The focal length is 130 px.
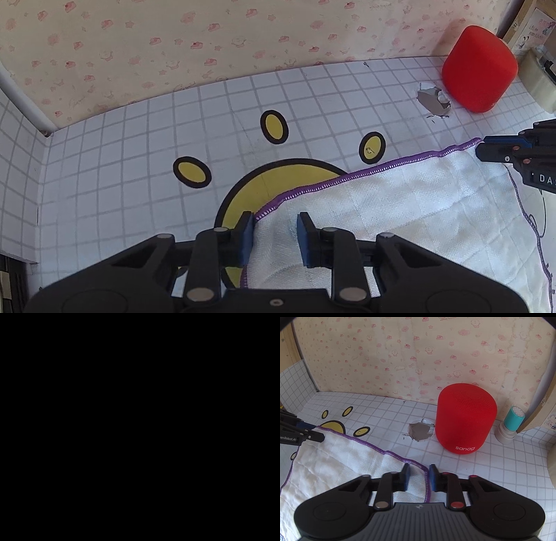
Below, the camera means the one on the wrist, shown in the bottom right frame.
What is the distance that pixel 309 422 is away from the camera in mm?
242

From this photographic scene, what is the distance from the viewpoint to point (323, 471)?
0.549ft

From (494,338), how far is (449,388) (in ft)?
0.324

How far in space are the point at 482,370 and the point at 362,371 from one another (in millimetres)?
234

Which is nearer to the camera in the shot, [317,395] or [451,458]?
[451,458]

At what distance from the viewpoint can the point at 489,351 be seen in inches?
4.93

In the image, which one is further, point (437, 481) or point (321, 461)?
point (321, 461)

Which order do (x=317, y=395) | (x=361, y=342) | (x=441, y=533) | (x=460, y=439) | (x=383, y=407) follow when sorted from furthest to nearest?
(x=317, y=395) → (x=383, y=407) → (x=361, y=342) → (x=460, y=439) → (x=441, y=533)

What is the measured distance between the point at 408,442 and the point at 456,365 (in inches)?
5.45

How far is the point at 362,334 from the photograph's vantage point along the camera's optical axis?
153 millimetres

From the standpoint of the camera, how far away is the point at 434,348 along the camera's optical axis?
15.2 cm

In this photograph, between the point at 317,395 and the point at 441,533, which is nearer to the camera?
the point at 441,533

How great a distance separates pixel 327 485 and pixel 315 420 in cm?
18.9

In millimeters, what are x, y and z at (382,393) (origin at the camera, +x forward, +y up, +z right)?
(271, 98, -82)

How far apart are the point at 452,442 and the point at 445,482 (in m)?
0.078

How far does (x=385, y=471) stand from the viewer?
0.170 metres

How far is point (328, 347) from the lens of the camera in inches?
7.21

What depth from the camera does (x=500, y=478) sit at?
151mm

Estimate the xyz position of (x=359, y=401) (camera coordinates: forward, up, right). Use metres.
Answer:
(0.269, 0.082, -0.138)

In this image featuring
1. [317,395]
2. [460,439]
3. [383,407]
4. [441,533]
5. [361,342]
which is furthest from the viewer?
[317,395]

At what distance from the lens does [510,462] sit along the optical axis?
16.4 cm

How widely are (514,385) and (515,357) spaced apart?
0.048 metres

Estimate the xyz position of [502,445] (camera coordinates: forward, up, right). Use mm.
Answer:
(184, -14, 141)
